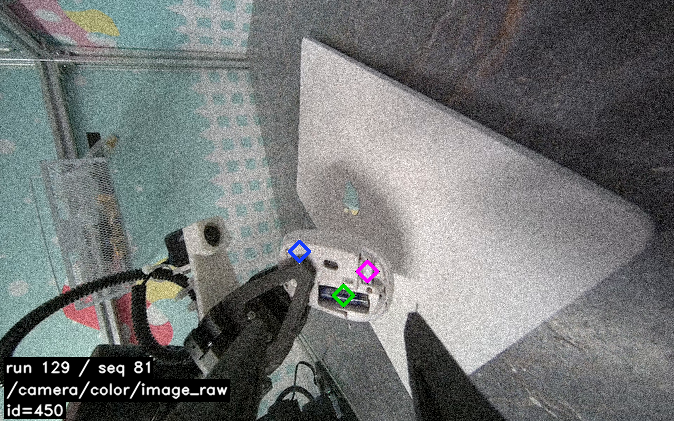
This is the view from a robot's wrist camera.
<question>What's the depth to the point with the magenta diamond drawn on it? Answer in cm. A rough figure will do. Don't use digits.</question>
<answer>seventeen centimetres</answer>
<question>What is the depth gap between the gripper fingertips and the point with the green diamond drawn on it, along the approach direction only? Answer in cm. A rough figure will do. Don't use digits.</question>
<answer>seven centimetres</answer>
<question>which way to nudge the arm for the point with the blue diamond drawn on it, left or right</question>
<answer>left</answer>
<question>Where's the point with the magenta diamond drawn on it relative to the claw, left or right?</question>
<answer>right</answer>
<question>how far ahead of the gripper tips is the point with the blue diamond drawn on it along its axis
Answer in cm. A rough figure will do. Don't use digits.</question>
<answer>nine centimetres</answer>
